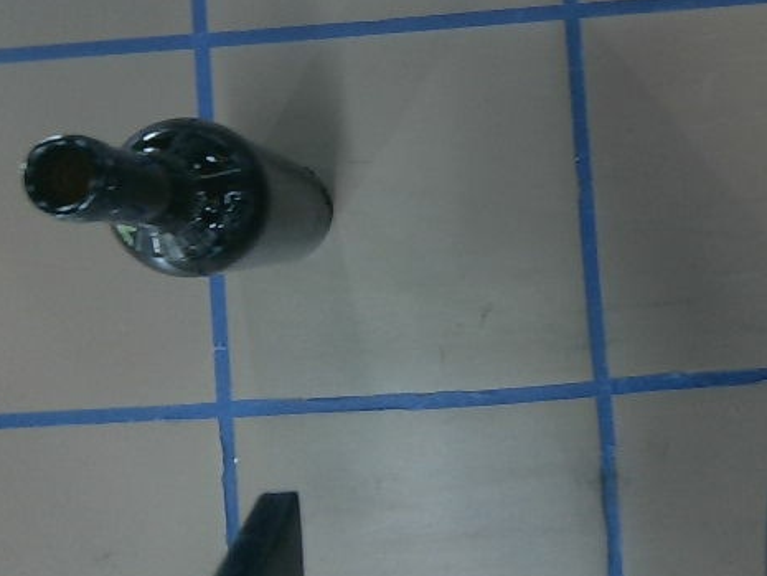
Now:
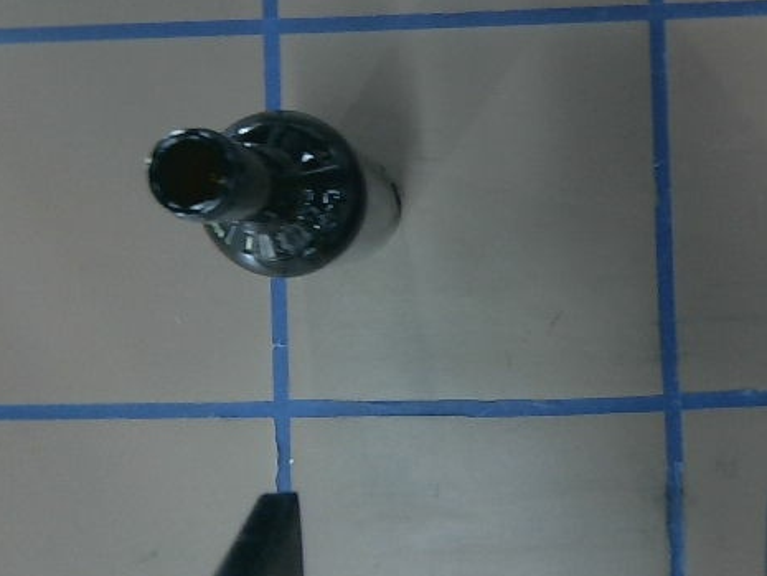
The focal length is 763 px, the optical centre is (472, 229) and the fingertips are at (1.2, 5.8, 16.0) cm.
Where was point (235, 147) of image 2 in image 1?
[117, 153]
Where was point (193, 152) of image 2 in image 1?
[66, 158]
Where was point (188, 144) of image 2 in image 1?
[60, 150]
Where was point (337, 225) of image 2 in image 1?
[240, 224]
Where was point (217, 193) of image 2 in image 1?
[89, 195]
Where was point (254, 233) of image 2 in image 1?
[158, 235]
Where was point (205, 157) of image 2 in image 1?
[77, 162]
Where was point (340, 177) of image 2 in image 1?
[242, 179]
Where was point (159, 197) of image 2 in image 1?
[33, 199]
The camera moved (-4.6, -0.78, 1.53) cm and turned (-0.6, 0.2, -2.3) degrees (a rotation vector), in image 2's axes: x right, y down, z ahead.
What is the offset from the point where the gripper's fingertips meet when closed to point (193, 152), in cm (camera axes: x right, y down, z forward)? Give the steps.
Same point in image 1: (66, 158)
Lens distortion: small
Without the rotation = (66, 158) rotated by (0.6, -0.2, 2.3) degrees = (65, 133)
Disparity in x = 65 - 193 = -128 px
Pixels from centre = 65 - 472 = -407 px
Depth = (focal length * move right - pixels from centre * move ahead) / disparity = (763 * (-4.6) - (-407) * 1.53) / (-128) = (-3509.8 - (-622.71)) / (-128) = -2887.09 / (-128) = 22.6 cm
Right of the camera = (x - centre x) * depth / focal length = (193 - 472) * 22.6 / 763 = -8.3 cm
Down from the camera = (y - centre y) * depth / focal length = (152 - 229) * 22.6 / 763 = -2.3 cm
From the fingertips = (right, down, depth) - fingertips = (-8.3, -2.3, 22.6) - (1.2, 5.8, 16.0) = (-9.5, -8.1, 6.6) cm
Between the fingers? no
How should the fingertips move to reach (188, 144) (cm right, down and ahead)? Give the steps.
Same point in image 1: (60, 150)
Lens distortion: small
Without the rotation = (60, 150) rotated by (0.6, -0.2, 2.3) degrees = (60, 125)
Disparity in x = 60 - 188 = -128 px
Pixels from centre = 60 - 472 = -412 px
Depth = (focal length * move right - pixels from centre * move ahead) / disparity = (763 * (-4.6) - (-412) * 1.53) / (-128) = (-3509.8 - (-630.36)) / (-128) = -2879.44 / (-128) = 22.5 cm
Right of the camera = (x - centre x) * depth / focal length = (188 - 472) * 22.5 / 763 = -8.4 cm
Down from the camera = (y - centre y) * depth / focal length = (144 - 229) * 22.5 / 763 = -2.5 cm
From the fingertips = (right, down, depth) - fingertips = (-8.4, -2.5, 22.5) - (1.2, 5.8, 16.0) = (-9.6, -8.3, 6.5) cm
Between the fingers? no
